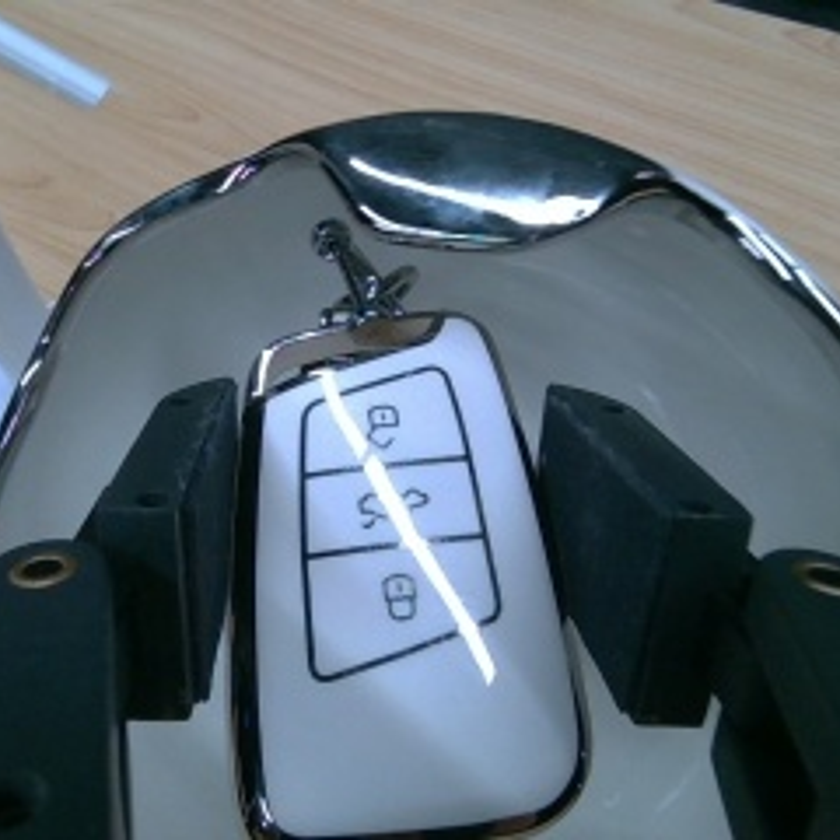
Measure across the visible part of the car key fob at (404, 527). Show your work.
Actual size: about 3.7 cm
Opposite edges: (239, 534), (536, 523)
Size in pixels = sqrt((536 - 239)^2 + (534 - 523)^2) = 297 px
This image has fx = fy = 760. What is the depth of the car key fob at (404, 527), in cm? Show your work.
Distance from the camera = focal length * actual size / size in pixels = 760 * 3.7 / 297 = 9.5 cm
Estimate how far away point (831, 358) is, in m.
0.097
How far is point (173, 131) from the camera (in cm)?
30.9
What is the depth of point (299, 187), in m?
0.120
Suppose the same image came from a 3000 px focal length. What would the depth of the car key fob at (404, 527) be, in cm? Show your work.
Distance from the camera = focal length * actual size / size in pixels = 3000 * 3.7 / 297 = 37.4 cm
